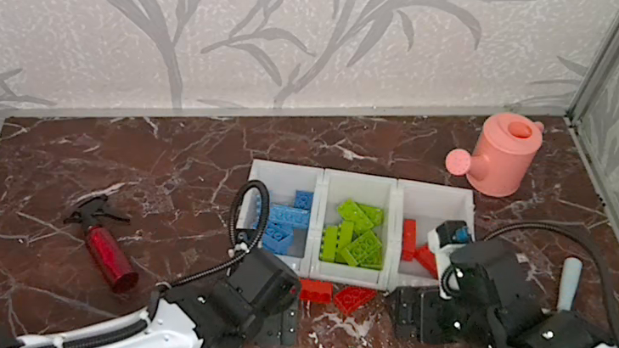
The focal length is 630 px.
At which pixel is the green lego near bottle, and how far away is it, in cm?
(330, 235), 101.3 cm
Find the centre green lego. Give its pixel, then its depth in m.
(367, 250), 0.982 m
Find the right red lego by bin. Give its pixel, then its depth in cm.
(348, 300), 95.3 cm
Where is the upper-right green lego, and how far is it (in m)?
(351, 210), 1.058 m
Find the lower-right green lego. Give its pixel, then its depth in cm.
(346, 254), 96.8 cm
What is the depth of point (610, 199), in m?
1.159
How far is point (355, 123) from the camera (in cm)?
122.0
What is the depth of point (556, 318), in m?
0.617
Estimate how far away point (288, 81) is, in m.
1.222
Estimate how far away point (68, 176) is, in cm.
113.6
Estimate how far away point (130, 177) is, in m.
1.133
